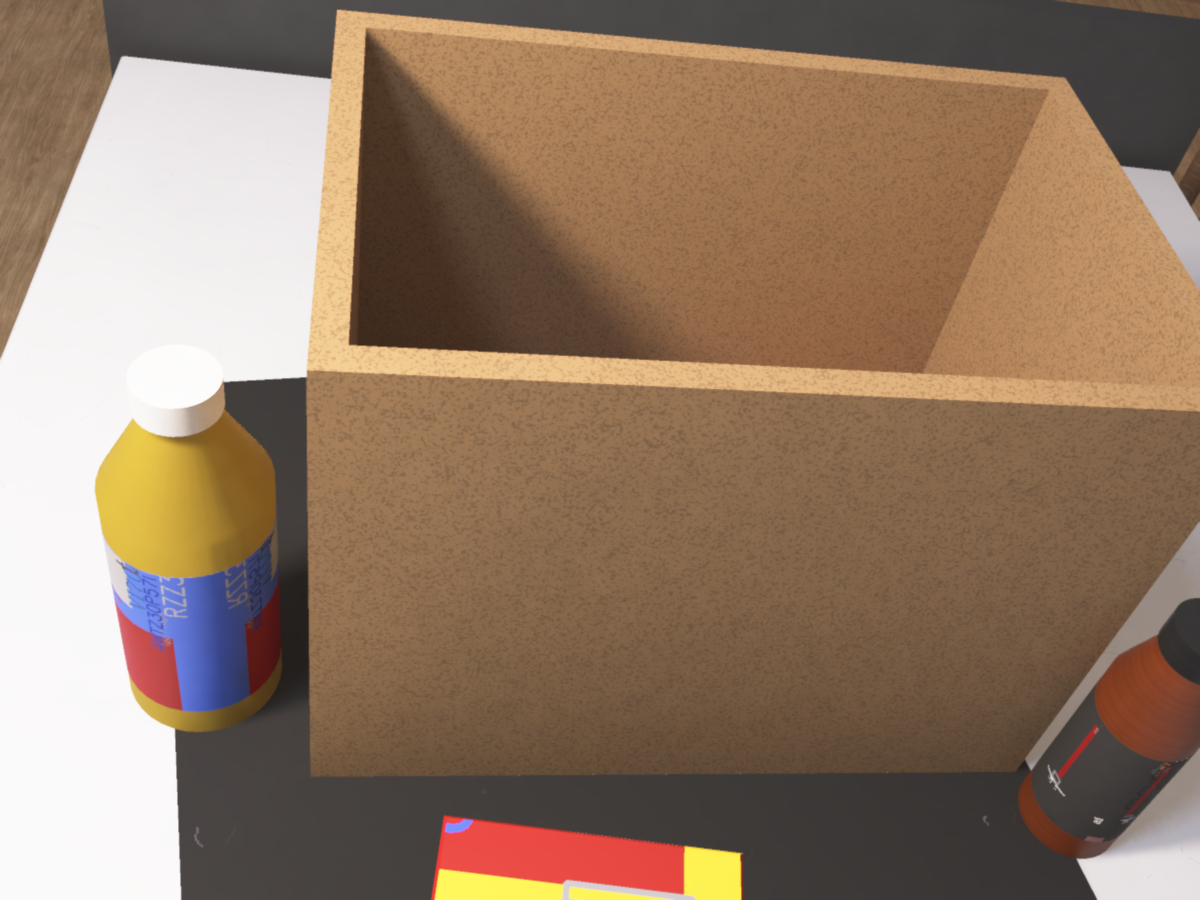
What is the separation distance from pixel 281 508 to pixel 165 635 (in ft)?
0.45

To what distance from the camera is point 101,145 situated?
78.0 centimetres

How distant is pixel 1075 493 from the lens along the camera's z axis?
43.3 cm

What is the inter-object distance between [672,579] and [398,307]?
0.707ft

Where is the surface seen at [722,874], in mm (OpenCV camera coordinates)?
(30, 103, 317)

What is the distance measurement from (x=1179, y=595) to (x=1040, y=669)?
19.1cm

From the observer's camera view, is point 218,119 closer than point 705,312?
No

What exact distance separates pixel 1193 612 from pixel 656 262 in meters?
0.26

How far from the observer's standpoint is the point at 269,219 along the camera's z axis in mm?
756

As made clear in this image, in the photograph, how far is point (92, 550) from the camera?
0.58m

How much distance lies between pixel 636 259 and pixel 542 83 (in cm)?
9.9

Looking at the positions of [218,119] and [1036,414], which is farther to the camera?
[218,119]

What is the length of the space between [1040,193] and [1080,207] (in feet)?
0.11

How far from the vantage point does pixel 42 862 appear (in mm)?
479

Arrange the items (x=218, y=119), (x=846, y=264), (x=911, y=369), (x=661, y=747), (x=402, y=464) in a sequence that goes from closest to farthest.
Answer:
(x=402, y=464) → (x=661, y=747) → (x=846, y=264) → (x=911, y=369) → (x=218, y=119)

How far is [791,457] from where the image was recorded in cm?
40.7

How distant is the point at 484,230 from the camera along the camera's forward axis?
0.57 meters

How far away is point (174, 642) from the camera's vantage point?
0.48 meters

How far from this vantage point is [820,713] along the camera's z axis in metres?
0.52

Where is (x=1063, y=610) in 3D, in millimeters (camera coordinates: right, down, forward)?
(171, 59, 483)

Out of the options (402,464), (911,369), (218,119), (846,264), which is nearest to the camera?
(402,464)

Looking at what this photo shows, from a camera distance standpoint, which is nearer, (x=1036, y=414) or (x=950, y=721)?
(x=1036, y=414)

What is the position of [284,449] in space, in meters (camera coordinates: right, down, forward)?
(-0.153, 0.000, 0.635)
